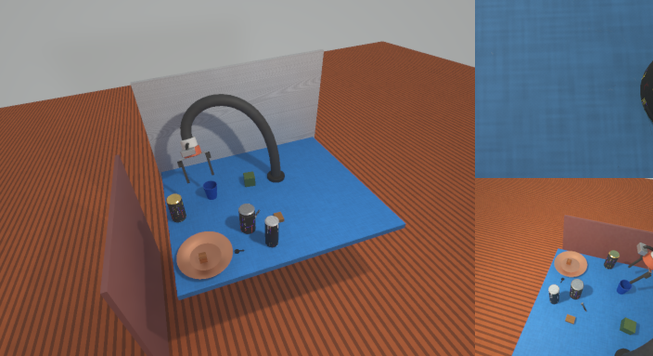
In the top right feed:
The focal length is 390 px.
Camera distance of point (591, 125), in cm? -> 27.8 cm
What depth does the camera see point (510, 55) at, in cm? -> 28.8 cm
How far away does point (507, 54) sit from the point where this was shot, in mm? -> 288 mm
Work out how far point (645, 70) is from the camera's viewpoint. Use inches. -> 11.5 in
